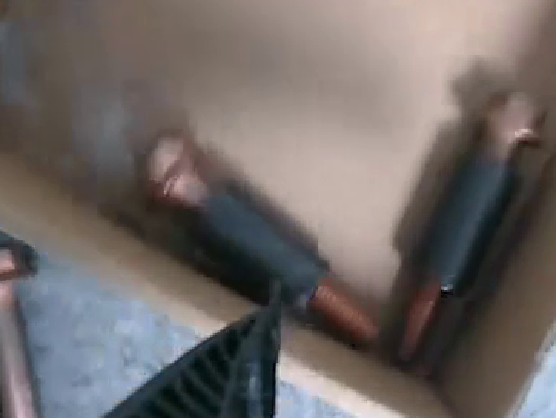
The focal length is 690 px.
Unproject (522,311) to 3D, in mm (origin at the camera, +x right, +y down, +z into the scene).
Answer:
(60, 25, 167)

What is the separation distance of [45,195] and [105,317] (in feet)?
0.129

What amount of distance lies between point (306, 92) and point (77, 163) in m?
0.065

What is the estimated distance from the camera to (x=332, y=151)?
192 millimetres

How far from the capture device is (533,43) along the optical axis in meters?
0.191

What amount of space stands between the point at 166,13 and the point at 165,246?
0.063 metres

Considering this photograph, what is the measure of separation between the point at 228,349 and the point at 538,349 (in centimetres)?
7.7

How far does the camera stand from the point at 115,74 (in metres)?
0.192

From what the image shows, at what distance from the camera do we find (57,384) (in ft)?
0.639

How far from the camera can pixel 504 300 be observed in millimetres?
178

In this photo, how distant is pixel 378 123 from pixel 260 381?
0.337ft

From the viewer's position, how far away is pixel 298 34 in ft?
0.630

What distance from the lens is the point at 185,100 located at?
0.192 metres

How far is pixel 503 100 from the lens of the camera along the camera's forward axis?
19.0cm

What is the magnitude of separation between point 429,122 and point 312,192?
3.9 centimetres

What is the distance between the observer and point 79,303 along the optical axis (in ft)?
0.636

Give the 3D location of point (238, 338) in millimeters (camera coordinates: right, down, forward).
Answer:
(-6, 21, 114)

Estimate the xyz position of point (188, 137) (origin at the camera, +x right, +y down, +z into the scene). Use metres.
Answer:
(-0.025, -0.020, 0.193)
